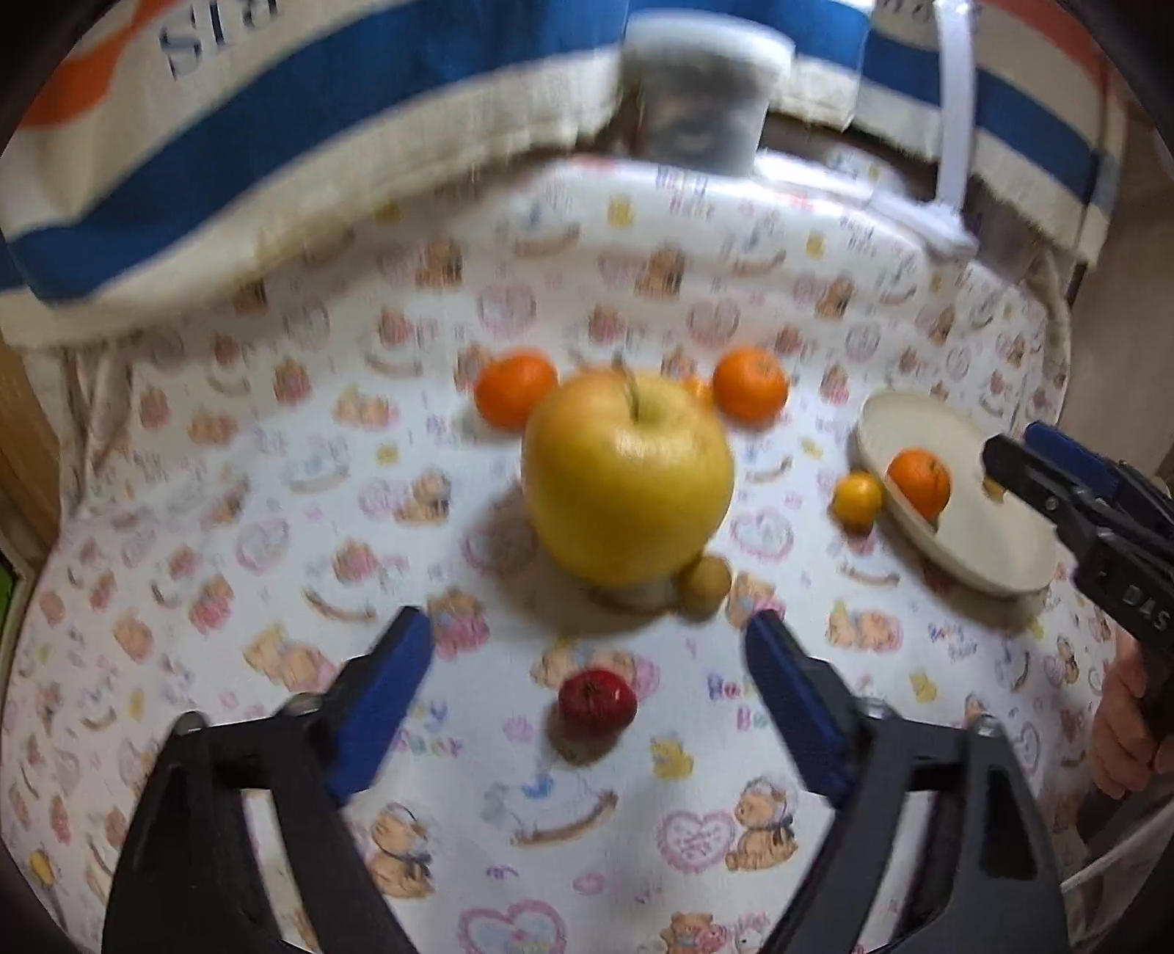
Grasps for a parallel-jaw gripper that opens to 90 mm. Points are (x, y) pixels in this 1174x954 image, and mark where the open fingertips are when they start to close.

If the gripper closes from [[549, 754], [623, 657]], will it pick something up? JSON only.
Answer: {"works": true}

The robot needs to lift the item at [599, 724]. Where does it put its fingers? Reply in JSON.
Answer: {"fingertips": [[531, 688], [660, 724]]}

